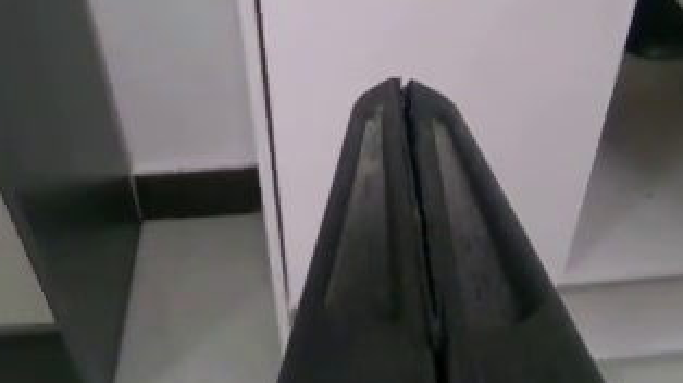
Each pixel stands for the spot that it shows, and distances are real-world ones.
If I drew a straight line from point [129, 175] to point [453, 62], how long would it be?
474 mm

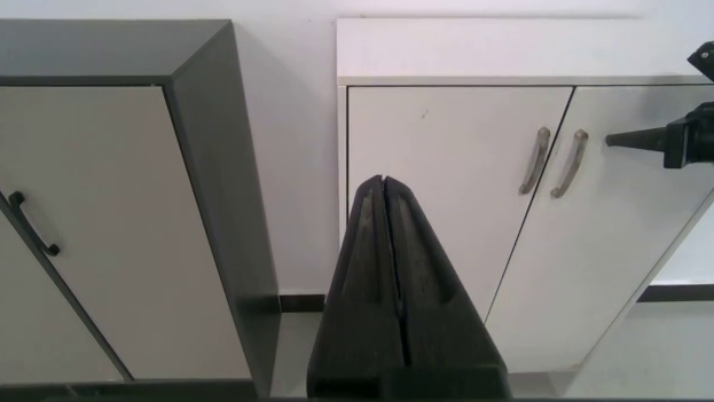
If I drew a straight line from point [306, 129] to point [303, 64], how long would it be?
118 mm

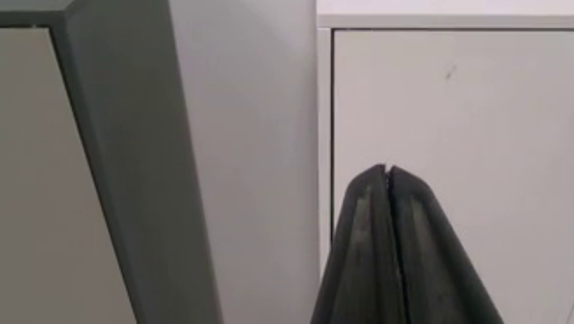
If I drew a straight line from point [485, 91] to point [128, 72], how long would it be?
293 mm

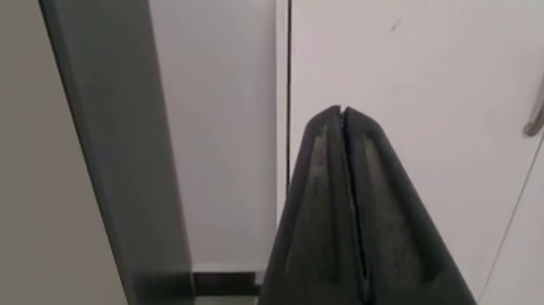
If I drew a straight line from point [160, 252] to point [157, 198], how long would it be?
84 mm

